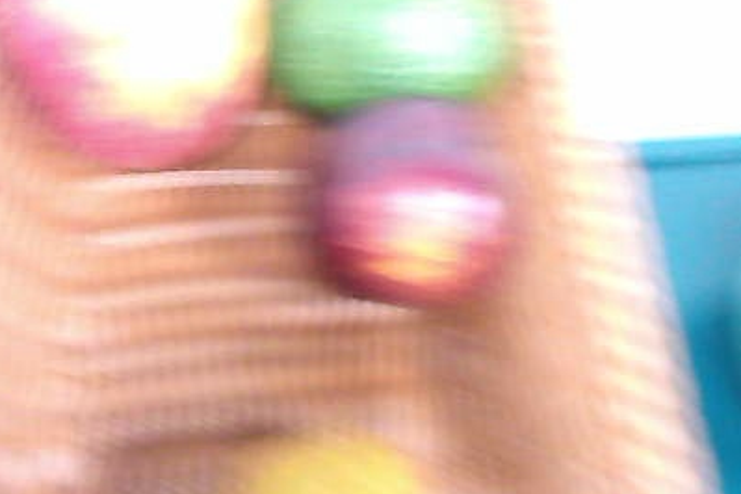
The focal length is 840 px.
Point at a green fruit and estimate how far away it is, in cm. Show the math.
Position in the image: (389, 28)
Edge pixels: (271, 41), (498, 10)
Size in the image = √((498 − 271)² + (41 − 10)²) = 229 px
Actual size ≈ 7.3 cm
Depth = focal length × actual size ÷ size in the image = 840 × 7.3 ÷ 229 = 26.8 cm
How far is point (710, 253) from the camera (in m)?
0.32
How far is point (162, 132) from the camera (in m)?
0.25
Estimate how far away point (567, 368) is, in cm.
24.5
